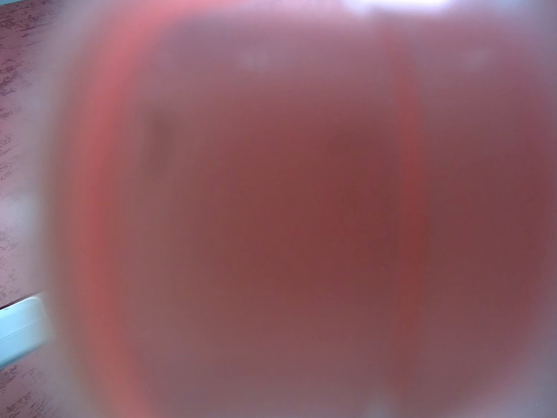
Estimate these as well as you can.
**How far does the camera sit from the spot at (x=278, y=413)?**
0.06 m

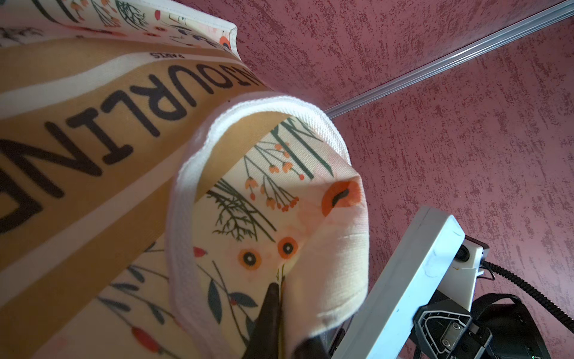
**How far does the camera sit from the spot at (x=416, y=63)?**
0.69 m

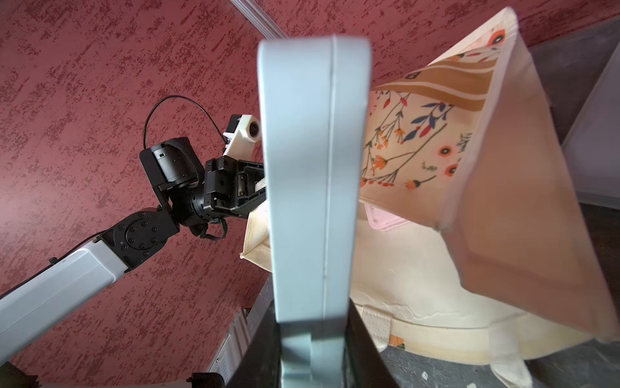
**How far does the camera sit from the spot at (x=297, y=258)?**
0.06 m

